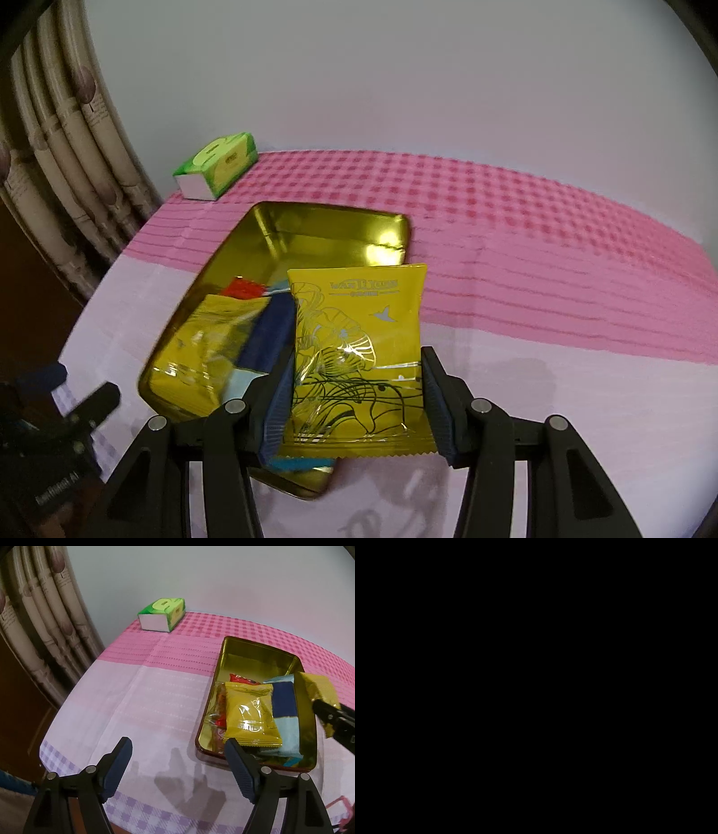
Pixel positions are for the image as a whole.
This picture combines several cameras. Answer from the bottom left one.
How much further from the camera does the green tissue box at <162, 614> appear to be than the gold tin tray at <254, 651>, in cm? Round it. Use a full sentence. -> The additional distance from the camera to the green tissue box at <162, 614>, beyond the gold tin tray at <254, 651>, is 7 centimeters.
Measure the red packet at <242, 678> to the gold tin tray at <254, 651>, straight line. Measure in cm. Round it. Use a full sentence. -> In the real scene, the red packet at <242, 678> and the gold tin tray at <254, 651> are separated by 10 centimeters, point to point.
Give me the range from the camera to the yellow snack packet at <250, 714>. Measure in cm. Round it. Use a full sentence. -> From the viewpoint of this photo, the yellow snack packet at <250, 714> is 15 centimeters away.
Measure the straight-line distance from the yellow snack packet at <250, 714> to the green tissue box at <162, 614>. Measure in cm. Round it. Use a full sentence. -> Going straight from the yellow snack packet at <250, 714> to the green tissue box at <162, 614> covers 32 centimeters.
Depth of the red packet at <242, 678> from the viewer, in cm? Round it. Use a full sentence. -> By my estimate, the red packet at <242, 678> is 23 centimeters from the camera.
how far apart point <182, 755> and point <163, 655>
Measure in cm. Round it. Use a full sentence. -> Point <182, 755> and point <163, 655> are 22 centimeters apart.
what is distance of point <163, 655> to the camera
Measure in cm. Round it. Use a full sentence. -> The picture puts point <163, 655> at a depth of 33 centimeters.
